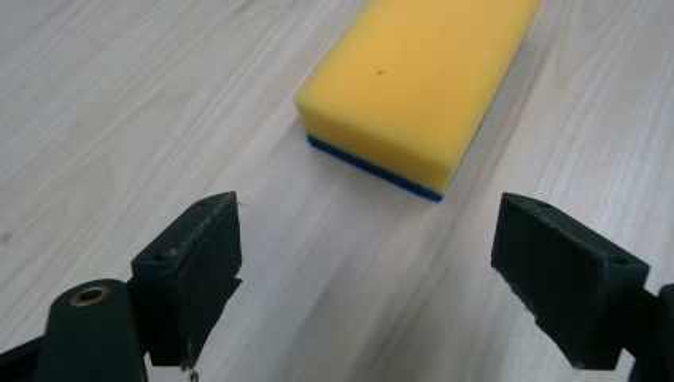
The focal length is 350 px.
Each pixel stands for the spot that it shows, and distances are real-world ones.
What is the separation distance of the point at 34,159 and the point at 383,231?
19.6cm

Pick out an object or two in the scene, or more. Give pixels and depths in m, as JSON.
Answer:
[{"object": "sponge", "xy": [414, 85], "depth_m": 0.136}]

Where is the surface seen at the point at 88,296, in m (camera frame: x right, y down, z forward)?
(-0.046, 0.019, 0.063)

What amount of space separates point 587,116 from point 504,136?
0.130ft

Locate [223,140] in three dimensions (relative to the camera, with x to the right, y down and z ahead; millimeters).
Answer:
(-59, -26, 179)

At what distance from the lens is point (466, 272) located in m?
0.138

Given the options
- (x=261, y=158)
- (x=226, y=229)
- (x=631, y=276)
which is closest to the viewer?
(x=631, y=276)

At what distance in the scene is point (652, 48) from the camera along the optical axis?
0.171 metres

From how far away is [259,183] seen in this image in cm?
16.6

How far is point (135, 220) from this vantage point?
166mm

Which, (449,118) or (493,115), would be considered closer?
(449,118)

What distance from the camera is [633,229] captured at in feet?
0.449

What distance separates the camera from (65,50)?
0.738 ft

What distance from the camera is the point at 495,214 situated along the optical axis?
14.7 centimetres

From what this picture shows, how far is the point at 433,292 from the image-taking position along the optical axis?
0.448ft

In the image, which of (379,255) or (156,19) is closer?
(379,255)

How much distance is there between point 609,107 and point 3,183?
311 mm

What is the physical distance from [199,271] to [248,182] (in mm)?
99
